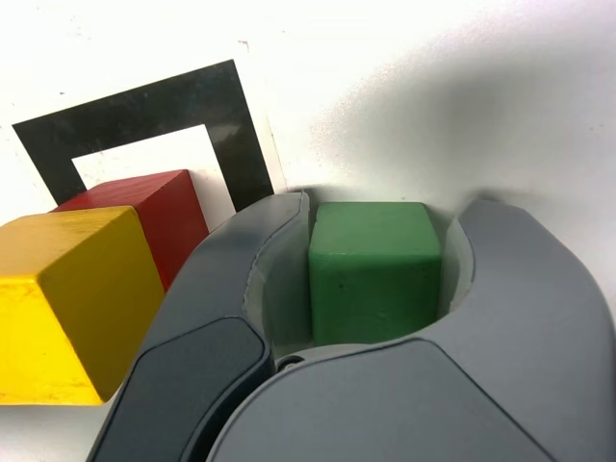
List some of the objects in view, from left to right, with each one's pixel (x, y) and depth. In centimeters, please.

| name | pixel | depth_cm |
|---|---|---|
| yellow cube | [81, 292] | 9.0 |
| red cube | [166, 205] | 13.2 |

